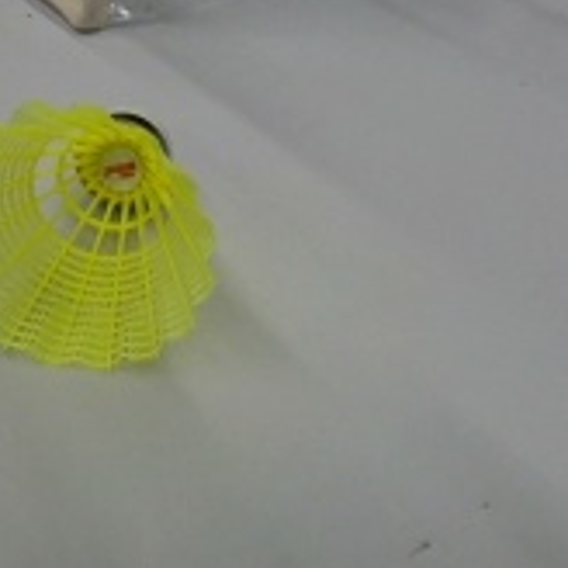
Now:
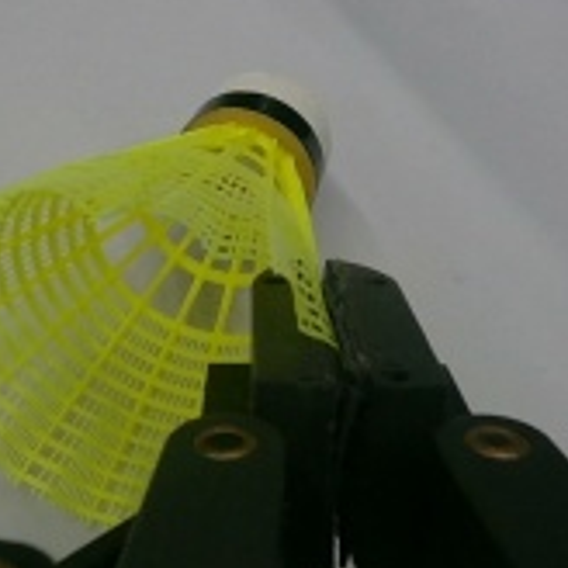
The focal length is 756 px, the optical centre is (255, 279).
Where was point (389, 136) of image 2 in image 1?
[217, 137]
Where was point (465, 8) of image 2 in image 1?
[264, 62]
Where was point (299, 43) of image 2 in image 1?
[151, 93]
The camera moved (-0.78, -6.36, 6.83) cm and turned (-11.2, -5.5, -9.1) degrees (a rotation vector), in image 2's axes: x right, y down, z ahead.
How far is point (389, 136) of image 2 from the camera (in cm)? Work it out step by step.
In image 1: (217, 137)
Lens distortion: small
Corrected for the turn = (217, 137) rotated by (11.2, 5.5, 9.1) degrees = (326, -22)
Disparity in y = -22 - 136 = -158 px
Pixels from centre = -22 - 279 = -301 px
Depth = (focal length * move down - pixels from centre * move ahead) / disparity = (756 * (-6.36) - (-301) * 6.83) / (-158) = (-4808.16 - (-2055.83)) / (-158) = -2752.33 / (-158) = 17.4 cm
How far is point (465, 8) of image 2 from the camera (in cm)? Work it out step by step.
In image 1: (264, 62)
Lens distortion: small
Corrected for the turn = (264, 62) rotated by (11.2, 5.5, 9.1) degrees = (390, -101)
Disparity in y = -101 - 8 = -109 px
Pixels from centre = -101 - 279 = -380 px
Depth = (focal length * move down - pixels from centre * move ahead) / disparity = (756 * (-6.36) - (-380) * 6.83) / (-109) = (-4808.16 - (-2595.4)) / (-109) = -2212.76 / (-109) = 20.3 cm
